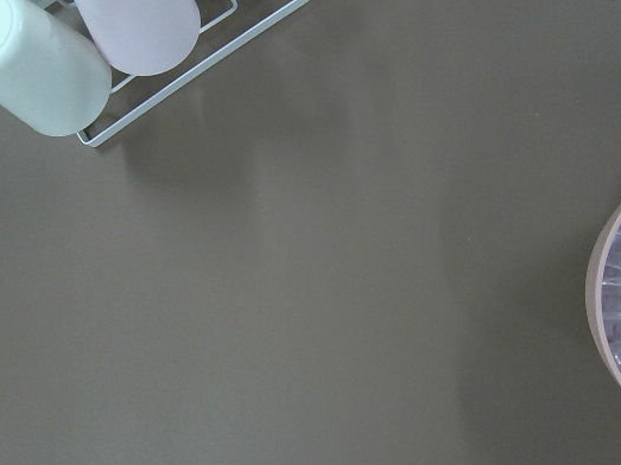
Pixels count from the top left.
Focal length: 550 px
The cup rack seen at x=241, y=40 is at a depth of 45.8cm.
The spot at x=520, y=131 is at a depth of 43.7cm.
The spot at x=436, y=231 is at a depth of 44.3cm.
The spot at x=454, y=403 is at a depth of 43.9cm.
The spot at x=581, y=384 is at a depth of 42.8cm.
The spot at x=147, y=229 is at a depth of 47.1cm.
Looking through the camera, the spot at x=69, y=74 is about 35.2cm away.
